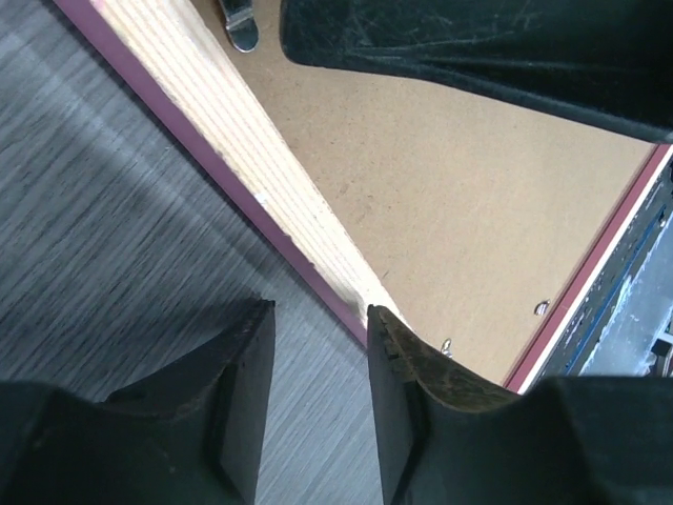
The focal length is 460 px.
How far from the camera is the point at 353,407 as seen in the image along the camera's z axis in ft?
0.68

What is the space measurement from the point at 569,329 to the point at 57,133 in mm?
438

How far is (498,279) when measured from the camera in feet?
0.83

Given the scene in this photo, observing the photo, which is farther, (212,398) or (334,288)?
(334,288)

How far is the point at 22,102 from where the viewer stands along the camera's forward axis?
0.285 feet

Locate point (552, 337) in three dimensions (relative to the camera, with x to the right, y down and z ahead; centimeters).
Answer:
(15.5, 6.1, 32.9)

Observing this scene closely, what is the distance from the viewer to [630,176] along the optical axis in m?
0.35

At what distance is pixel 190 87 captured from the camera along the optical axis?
10.2 cm

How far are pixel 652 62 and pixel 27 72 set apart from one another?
120 millimetres

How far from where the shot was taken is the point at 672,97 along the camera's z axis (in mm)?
87

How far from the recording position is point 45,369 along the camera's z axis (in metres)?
0.11

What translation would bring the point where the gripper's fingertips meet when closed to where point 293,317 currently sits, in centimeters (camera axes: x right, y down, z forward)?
(-0.9, 0.4, 1.2)

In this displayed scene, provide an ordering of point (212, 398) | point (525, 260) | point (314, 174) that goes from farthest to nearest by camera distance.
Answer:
point (525, 260)
point (314, 174)
point (212, 398)

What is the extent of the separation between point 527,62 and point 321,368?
0.13 m

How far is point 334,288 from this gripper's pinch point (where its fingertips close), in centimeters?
1.4

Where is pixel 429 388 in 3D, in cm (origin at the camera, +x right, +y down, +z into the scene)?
(1.6, 2.3, 7.8)

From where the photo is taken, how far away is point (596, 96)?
0.09 metres

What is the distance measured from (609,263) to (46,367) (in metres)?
0.46

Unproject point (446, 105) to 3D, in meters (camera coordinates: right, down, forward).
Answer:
(0.041, -0.055, 0.171)

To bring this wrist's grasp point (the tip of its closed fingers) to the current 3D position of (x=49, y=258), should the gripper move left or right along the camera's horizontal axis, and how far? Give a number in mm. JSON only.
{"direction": "left", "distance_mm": 58}

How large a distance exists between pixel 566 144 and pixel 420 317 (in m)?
0.13

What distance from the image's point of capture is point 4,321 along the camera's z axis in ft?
0.32

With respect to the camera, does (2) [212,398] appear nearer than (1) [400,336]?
Yes

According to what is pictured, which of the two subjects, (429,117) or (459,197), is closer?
(429,117)

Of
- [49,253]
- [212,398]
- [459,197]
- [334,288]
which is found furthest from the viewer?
[459,197]

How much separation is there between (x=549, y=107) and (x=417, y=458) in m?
0.07

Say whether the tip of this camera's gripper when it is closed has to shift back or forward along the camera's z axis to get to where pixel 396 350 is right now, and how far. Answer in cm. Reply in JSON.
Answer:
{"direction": "back", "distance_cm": 5.0}
